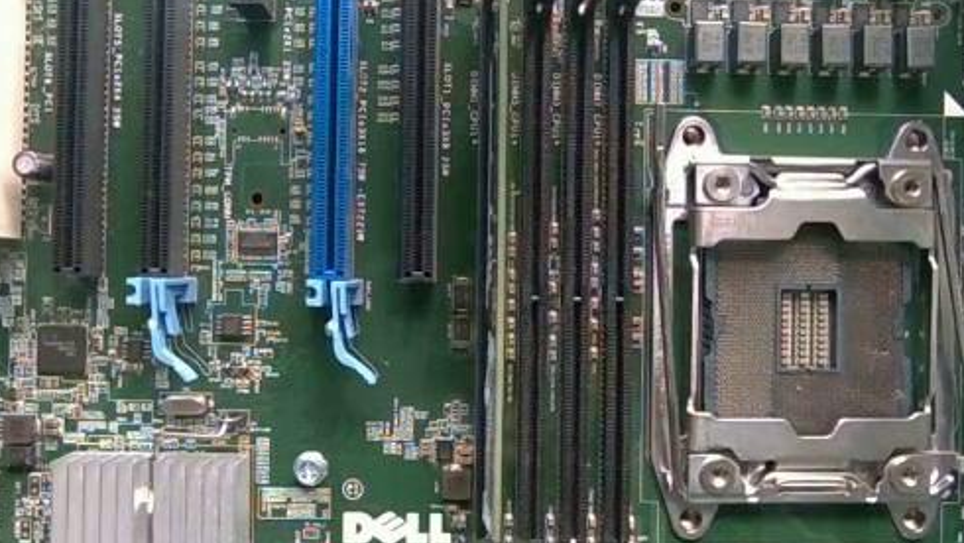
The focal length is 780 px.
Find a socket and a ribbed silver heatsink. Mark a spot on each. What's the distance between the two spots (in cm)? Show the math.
Socket: pixel (811, 321), depth ≈ 19.1 cm
Ribbed silver heatsink: pixel (152, 538), depth ≈ 18.1 cm
Difference across the image ≈ 16.7 cm
Depth difference = 19.1 - 18.1 = 1.0 cm
Straight-line distance = √(difference across the image² + depth difference²) = √(16.7² + 1.0²) = 16.7 cm
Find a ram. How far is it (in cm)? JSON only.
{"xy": [492, 282], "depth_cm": 17.8}
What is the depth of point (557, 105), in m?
0.19
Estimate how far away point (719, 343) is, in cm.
18.9
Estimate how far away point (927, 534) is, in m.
0.19
